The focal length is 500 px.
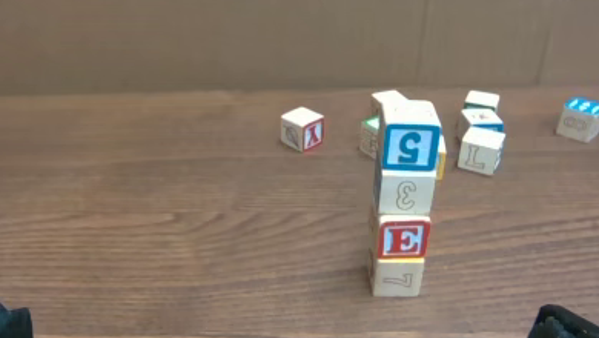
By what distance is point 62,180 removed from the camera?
1.442ft

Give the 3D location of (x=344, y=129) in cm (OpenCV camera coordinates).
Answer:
(4.6, -4.1, 52.3)

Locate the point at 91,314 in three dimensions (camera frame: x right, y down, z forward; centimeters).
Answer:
(-13.2, 9.2, 30.9)

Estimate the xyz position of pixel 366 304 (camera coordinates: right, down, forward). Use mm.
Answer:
(42, 86, 322)

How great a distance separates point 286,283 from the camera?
0.336 metres

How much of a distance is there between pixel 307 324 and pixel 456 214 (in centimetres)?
16.4

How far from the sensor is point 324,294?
32.8 cm

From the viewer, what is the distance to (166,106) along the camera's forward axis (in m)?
0.572

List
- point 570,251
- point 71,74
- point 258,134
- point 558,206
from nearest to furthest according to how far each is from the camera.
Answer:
point 570,251
point 558,206
point 258,134
point 71,74

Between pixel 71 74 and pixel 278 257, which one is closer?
pixel 278 257

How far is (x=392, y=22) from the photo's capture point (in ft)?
1.932

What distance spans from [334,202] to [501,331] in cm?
15.8

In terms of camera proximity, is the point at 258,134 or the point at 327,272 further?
the point at 258,134

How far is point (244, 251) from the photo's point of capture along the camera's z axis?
1.187ft

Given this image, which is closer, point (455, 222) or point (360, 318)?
point (360, 318)

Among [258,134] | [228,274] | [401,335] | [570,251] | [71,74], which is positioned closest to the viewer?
[401,335]

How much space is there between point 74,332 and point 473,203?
31.1 cm

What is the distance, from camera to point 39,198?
416 mm

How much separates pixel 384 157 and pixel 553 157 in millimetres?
272

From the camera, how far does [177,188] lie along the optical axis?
16.98 inches

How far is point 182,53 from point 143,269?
1.120ft

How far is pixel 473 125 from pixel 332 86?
210 mm

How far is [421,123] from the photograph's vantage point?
0.271 m
